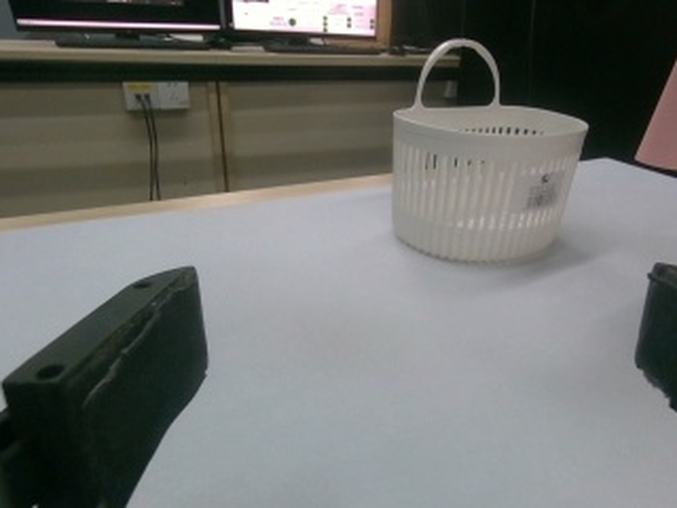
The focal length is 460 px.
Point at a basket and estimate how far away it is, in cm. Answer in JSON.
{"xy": [485, 157], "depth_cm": 31.1}
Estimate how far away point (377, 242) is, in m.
0.380
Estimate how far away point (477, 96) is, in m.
1.438
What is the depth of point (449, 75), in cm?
147.7
